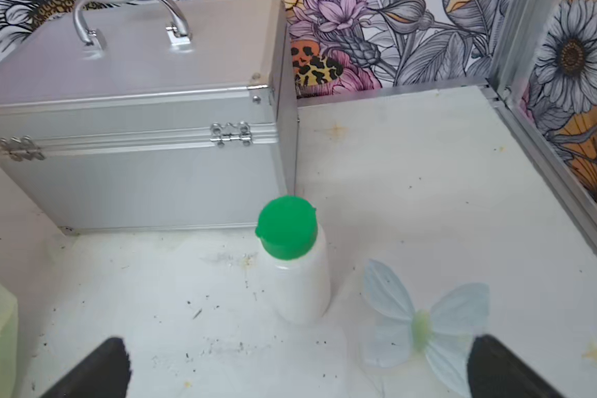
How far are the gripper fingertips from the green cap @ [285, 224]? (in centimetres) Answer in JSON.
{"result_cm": 13.6}
